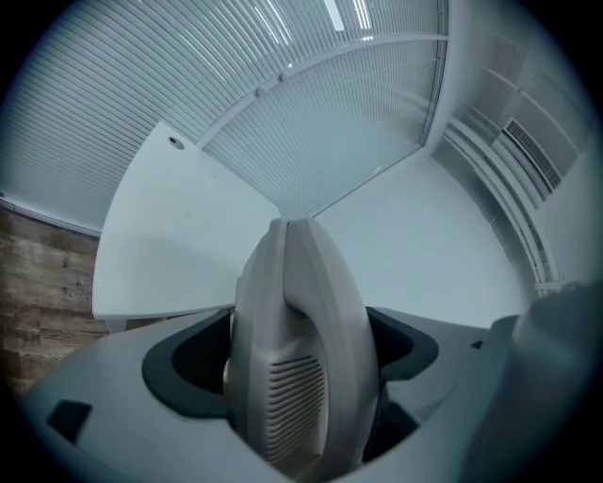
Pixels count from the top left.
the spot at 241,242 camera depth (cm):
39.0
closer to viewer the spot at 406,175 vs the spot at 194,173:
spot at 194,173
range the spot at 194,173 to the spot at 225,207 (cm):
14.6
